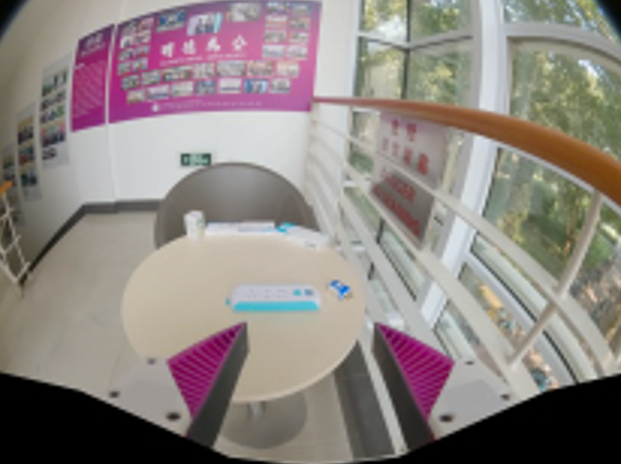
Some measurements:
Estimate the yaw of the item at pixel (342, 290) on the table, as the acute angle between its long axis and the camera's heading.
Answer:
Roughly 86°
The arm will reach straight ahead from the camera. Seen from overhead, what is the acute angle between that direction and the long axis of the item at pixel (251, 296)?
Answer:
Roughly 82°
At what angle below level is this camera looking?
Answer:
Roughly 29°
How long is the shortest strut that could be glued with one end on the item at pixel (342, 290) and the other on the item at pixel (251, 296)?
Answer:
Roughly 2.0 inches
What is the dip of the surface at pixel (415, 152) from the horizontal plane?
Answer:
Roughly 90°
